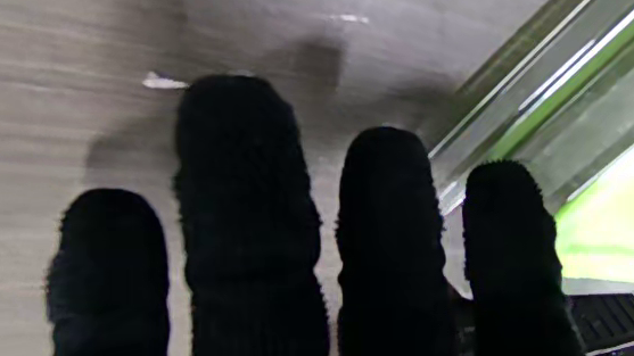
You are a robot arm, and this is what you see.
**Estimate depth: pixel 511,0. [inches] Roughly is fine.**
5 inches

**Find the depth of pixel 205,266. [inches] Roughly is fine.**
4 inches

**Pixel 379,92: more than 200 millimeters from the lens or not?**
no

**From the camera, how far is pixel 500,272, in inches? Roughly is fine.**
4 inches

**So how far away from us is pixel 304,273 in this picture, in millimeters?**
96 millimeters

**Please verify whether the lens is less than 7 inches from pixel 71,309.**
yes

